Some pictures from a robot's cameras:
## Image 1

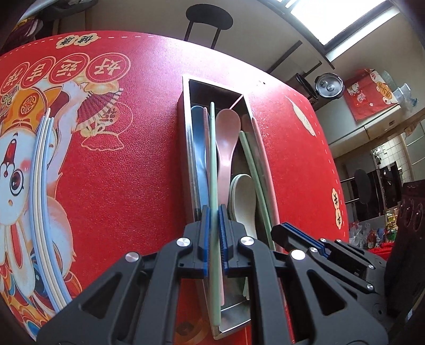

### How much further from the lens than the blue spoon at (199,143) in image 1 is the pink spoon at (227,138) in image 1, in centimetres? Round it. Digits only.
4

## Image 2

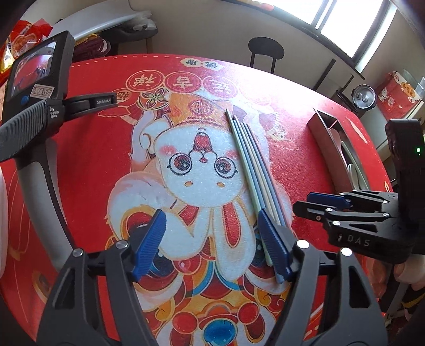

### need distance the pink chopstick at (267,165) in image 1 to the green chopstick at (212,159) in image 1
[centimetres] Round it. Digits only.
7

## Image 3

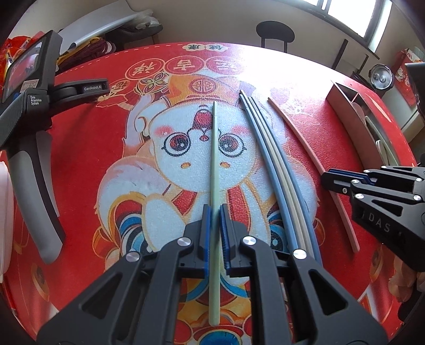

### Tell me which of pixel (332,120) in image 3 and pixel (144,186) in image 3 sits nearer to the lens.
pixel (144,186) in image 3

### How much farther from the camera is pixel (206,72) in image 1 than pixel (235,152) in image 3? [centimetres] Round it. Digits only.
10

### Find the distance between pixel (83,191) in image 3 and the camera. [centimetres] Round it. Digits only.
13

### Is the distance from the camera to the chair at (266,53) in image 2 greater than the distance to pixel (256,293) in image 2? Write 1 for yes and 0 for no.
1

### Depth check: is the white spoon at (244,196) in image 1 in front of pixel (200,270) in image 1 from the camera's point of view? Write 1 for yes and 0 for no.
0

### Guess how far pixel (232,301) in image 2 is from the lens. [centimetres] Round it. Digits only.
13

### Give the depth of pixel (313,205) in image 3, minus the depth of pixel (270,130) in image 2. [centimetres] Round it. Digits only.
-12

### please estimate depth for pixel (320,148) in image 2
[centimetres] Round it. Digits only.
27

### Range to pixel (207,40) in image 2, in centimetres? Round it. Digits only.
82

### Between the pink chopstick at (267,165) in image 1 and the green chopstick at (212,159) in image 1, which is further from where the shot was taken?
pink chopstick

